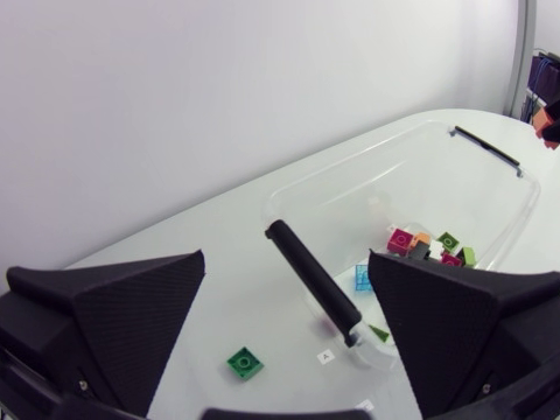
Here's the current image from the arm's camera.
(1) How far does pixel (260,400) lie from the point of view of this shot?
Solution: 26 centimetres
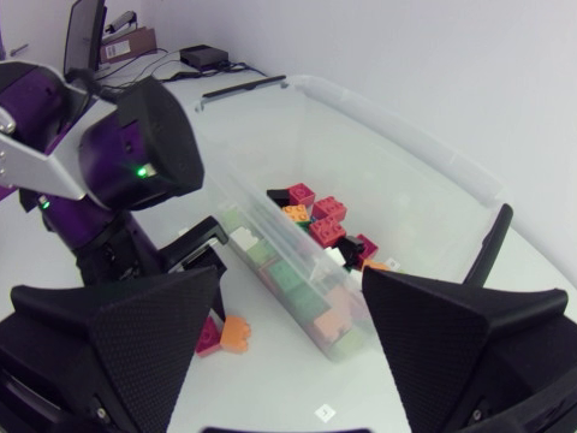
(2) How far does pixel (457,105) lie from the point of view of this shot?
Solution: 41 centimetres
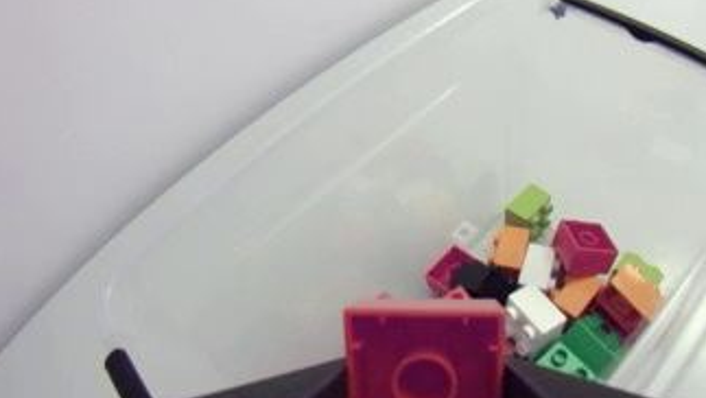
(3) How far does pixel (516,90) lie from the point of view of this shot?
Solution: 30 centimetres
